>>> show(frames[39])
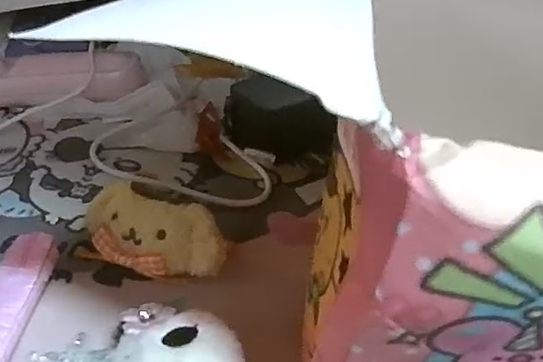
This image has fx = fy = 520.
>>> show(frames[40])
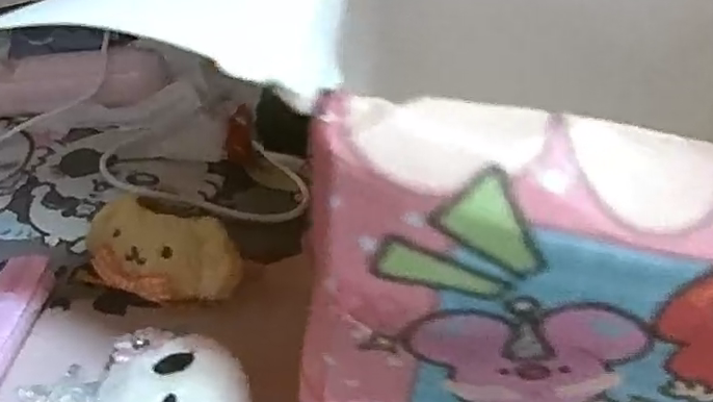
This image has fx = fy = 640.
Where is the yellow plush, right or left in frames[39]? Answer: Left
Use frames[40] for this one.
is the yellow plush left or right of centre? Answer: Left
